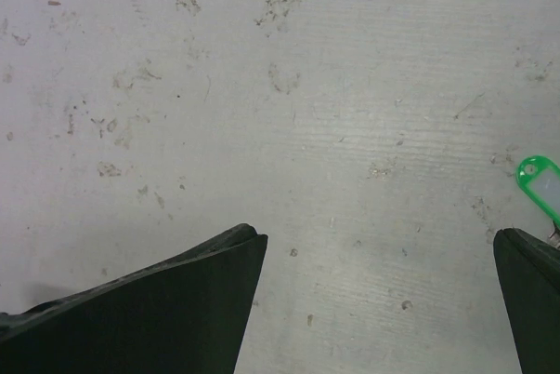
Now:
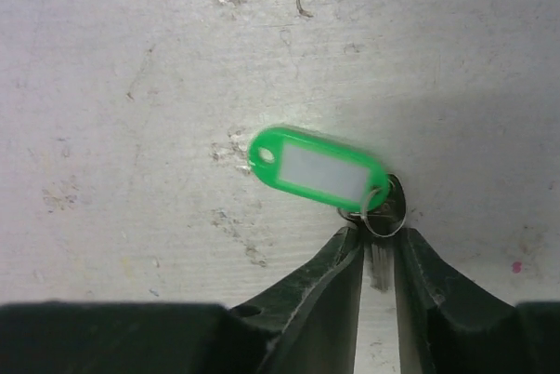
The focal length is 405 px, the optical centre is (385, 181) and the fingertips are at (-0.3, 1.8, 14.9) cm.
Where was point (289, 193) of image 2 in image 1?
[531, 199]
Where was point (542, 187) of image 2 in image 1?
out of view
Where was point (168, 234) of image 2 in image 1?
[437, 208]
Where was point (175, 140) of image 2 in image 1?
[472, 147]
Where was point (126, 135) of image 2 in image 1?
[443, 138]
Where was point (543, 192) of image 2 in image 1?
out of view
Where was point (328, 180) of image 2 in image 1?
[558, 202]
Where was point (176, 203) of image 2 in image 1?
[454, 187]
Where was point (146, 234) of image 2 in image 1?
[422, 205]
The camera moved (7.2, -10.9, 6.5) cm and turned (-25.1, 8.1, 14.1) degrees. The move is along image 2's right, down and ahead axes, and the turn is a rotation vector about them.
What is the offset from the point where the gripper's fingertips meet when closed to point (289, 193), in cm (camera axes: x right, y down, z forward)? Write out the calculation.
Same point in image 1: (531, 199)
Lens distortion: small
Without the rotation = (531, 199) rotated by (25.1, -8.1, -14.1) degrees = (457, -15)
Disparity in y = -15 - 193 = -208 px
Pixels from centre = -15 - 181 = -196 px
Depth = (focal length * move down - pixels from centre * move ahead) / disparity = (405 * (-10.9) - (-196) * 6.5) / (-208) = (-4414.5 - (-1274)) / (-208) = -3140.5 / (-208) = 15.1 cm
Right of the camera = (x - centre x) * depth / focal length = (289 - 385) * 15.1 / 405 = -3.6 cm
Down from the camera = (y - centre y) * depth / focal length = (193 - 181) * 15.1 / 405 = 0.4 cm
Offset = (right, down, depth) - fingertips = (-3.6, 0.4, 15.1) - (-0.3, 1.8, 14.9) = (-3.3, -1.4, 0.2) cm
Is that point where the fingertips would close? maybe
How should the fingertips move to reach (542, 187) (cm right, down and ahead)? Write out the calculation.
Same point in image 1: out of view, so can't triangulate
Depth: about 13.9 cm
Right of the camera = (x - centre x) * depth / focal length = (542 - 385) * 13.9 / 405 = 5.4 cm
Down from the camera = (y - centre y) * depth / focal length = (187 - 181) * 13.9 / 405 = 0.2 cm
Offset = (right, down, depth) - fingertips = (5.4, 0.2, 13.9) - (-0.3, 1.8, 14.9) = (5.7, -1.6, -1.0) cm
Is that point where the fingertips would close? no
